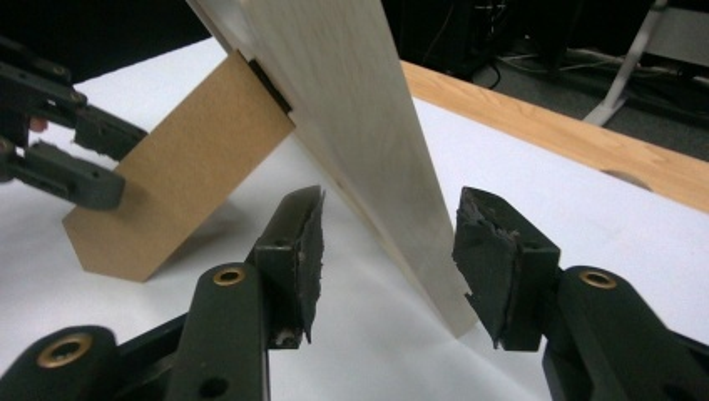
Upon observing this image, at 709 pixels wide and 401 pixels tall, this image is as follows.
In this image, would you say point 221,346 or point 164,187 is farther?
point 164,187

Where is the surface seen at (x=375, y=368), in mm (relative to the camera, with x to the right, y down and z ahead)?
(12, 88, 191)

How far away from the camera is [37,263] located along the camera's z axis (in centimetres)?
25.3

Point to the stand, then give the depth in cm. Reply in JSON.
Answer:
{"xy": [176, 182], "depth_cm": 18.7}

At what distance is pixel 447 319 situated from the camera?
18.8 centimetres

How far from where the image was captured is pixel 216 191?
185mm

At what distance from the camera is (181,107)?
0.167m

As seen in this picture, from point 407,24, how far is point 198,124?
1446 mm

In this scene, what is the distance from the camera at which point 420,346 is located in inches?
7.76

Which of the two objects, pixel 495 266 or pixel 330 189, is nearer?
pixel 495 266

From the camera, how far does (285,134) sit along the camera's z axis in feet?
0.544

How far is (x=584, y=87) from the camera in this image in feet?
4.935

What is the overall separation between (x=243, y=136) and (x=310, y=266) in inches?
4.12

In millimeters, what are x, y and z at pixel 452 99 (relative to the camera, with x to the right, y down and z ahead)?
(114, -117, 414)

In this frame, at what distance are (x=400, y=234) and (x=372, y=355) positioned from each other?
0.093 m

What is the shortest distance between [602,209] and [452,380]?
17.5 centimetres

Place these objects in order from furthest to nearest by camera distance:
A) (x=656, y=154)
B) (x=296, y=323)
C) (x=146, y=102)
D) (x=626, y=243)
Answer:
(x=146, y=102)
(x=656, y=154)
(x=626, y=243)
(x=296, y=323)

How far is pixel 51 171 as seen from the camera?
0.167m
